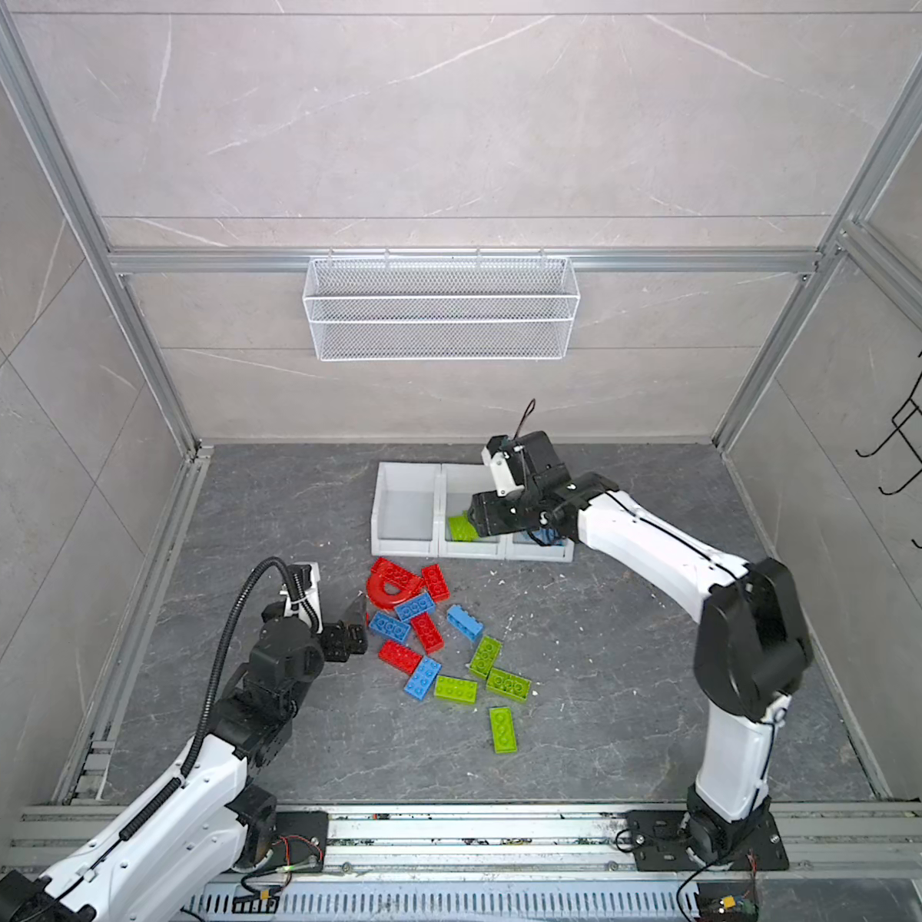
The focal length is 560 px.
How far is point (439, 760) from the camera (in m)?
0.822
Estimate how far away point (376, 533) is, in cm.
100.8
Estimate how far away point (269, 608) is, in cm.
76.9
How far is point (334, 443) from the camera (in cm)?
123.7
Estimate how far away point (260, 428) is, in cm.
124.7
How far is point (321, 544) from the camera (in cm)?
106.4
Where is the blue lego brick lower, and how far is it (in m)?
(419, 681), 0.881 m
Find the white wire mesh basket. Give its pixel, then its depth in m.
(529, 317), 0.897 m
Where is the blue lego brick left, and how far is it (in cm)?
(389, 628), 93.3 cm
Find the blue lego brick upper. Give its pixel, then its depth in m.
(420, 604), 0.958 m
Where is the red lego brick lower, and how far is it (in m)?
(400, 656), 0.901 m
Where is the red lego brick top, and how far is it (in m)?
(433, 575), 0.999 m
